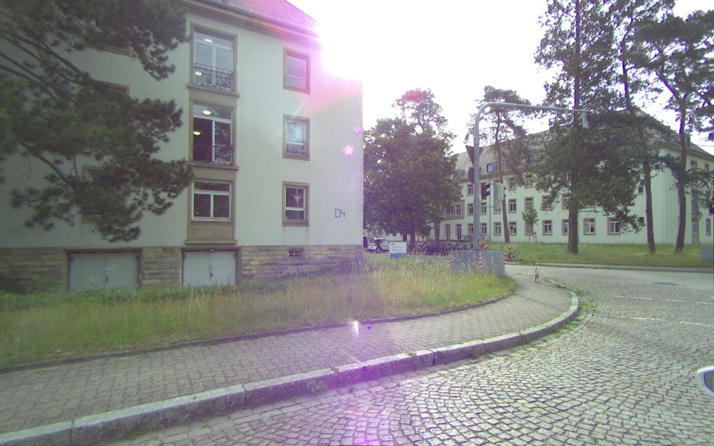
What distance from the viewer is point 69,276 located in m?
15.0

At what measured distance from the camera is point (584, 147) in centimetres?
2356

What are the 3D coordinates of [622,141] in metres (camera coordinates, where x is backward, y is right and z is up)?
(-22.29, 15.98, 4.96)

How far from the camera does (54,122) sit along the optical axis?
25.2 ft

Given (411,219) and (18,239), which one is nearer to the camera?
(18,239)

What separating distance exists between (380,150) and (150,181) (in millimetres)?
27706

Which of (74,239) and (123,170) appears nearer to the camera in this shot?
(123,170)

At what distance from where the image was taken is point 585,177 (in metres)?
23.1

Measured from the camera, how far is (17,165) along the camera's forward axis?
13.9m

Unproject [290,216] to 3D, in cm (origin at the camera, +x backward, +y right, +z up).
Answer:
(-2123, -400, 52)

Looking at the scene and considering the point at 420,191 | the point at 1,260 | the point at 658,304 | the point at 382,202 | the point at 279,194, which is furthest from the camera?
the point at 420,191

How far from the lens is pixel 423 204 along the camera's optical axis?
35.2 m

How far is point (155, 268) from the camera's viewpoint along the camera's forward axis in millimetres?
16191

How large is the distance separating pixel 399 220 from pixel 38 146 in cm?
2970

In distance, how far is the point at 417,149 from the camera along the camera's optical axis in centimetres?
3427

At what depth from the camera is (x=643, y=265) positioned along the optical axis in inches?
753

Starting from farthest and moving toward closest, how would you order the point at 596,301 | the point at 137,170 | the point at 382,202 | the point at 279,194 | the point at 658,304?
the point at 382,202
the point at 279,194
the point at 137,170
the point at 596,301
the point at 658,304

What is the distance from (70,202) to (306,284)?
19.9 ft

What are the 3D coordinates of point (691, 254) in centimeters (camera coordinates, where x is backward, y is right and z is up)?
(-2502, 2266, -188)

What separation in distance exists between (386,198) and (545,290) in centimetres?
2229

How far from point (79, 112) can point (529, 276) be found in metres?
14.9

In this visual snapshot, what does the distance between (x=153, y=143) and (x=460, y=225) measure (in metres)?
59.4

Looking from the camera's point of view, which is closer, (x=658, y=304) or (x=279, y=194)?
(x=658, y=304)
